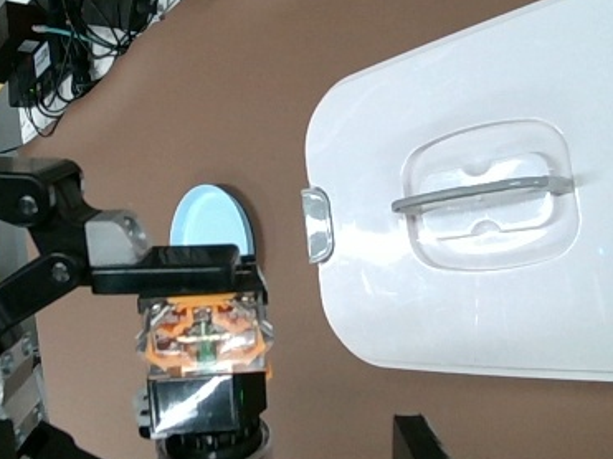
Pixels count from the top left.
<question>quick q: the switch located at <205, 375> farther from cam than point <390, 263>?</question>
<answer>no</answer>
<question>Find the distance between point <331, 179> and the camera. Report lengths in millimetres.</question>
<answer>536</answer>
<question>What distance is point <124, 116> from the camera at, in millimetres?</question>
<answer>1061</answer>
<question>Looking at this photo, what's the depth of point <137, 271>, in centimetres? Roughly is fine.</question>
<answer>16</answer>
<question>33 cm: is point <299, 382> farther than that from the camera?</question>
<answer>yes</answer>
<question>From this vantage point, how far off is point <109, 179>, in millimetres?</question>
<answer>1106</answer>
